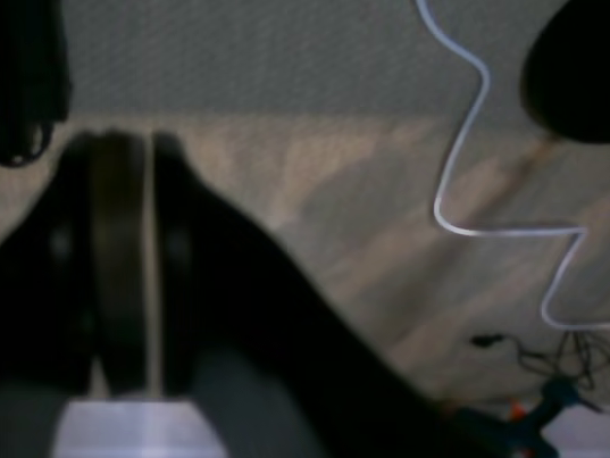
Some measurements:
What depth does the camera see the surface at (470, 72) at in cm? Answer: Maybe 28.3cm.
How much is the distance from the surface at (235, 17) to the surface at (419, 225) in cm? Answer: Estimated: 14.9cm.
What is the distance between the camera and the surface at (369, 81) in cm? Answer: Approximately 27.4cm.
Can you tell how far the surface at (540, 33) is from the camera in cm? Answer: Approximately 27.9cm.
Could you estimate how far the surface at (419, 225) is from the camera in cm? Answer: The surface at (419, 225) sits about 33.7cm away.
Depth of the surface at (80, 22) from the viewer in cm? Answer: Approximately 22.4cm.
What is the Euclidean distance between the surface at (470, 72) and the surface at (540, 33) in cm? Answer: The distance is about 2.8cm.
